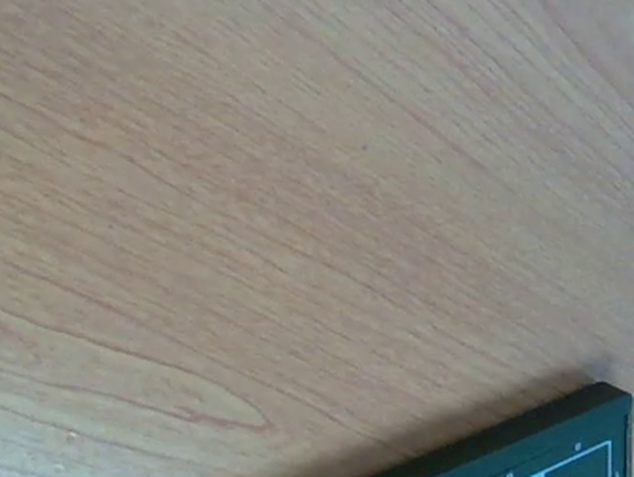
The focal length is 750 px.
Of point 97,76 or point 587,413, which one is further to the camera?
point 587,413

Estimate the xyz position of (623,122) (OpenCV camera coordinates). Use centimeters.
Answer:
(10.6, -4.0, 27.9)

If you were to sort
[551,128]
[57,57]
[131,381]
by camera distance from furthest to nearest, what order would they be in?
[551,128], [131,381], [57,57]

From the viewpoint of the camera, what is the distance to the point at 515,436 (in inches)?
10.25

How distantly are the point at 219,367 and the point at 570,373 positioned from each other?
0.471ft

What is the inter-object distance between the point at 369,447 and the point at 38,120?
0.145 metres

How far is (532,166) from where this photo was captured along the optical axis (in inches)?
10.26

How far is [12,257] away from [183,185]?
0.049 meters

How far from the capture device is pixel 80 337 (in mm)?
189

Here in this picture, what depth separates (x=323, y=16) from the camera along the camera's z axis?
8.36 inches

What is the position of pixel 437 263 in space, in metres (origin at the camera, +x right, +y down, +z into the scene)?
(0.038, 0.008, 0.246)

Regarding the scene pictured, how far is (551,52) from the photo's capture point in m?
0.257

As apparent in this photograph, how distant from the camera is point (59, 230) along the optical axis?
183 mm

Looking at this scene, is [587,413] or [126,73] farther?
[587,413]

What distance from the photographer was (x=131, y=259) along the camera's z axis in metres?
0.193

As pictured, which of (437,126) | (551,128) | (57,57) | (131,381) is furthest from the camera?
(551,128)

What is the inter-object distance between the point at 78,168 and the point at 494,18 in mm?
138

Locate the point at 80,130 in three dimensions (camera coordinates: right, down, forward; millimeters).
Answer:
(-59, -27, 182)

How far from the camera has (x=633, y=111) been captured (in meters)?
0.280

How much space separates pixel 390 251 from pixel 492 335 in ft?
0.179

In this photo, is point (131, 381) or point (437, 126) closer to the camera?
point (131, 381)

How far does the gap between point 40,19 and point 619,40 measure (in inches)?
7.65

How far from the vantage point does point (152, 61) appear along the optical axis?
189 millimetres
